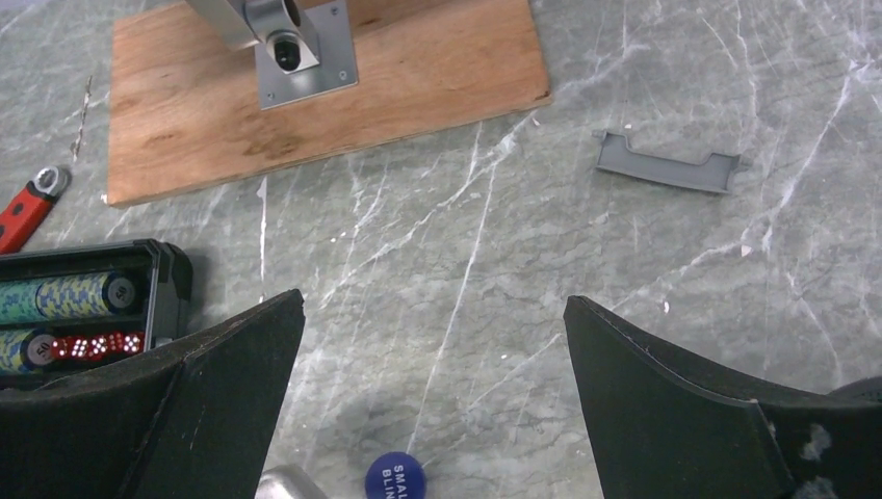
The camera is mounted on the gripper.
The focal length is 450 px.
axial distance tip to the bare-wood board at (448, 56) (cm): 31.9
